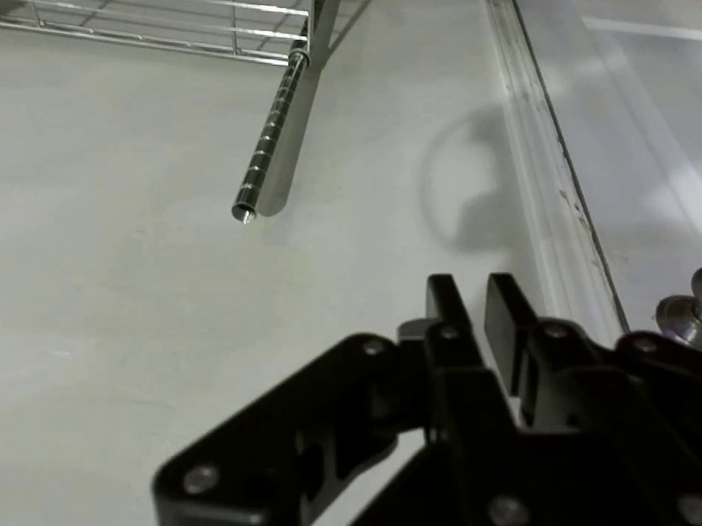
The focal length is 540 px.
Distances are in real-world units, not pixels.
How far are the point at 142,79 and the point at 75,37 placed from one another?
0.539ft

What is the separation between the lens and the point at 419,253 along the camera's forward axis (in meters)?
0.500

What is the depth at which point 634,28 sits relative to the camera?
0.982 meters

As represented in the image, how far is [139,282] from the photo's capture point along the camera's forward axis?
458mm

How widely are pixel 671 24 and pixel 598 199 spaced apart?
69.0cm

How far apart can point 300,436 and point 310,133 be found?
57.9 cm

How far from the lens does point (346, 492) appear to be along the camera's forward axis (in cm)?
34.4

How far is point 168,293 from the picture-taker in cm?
45.2

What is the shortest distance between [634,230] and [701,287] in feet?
0.491

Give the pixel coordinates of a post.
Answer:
[267, 146]

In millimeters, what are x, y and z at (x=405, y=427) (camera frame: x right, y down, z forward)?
(13, 39, 125)

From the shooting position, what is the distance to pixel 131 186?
1.803ft

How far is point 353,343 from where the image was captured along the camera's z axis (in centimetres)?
12.2

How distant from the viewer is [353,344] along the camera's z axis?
0.399 ft

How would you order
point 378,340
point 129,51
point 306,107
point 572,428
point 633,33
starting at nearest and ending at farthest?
point 572,428, point 378,340, point 306,107, point 129,51, point 633,33

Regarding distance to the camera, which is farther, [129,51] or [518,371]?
[129,51]

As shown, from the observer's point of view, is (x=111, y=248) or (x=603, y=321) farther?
(x=111, y=248)

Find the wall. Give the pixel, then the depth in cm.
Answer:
(92, 277), 45.9 cm

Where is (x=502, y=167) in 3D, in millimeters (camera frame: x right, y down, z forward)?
(176, -111, 615)
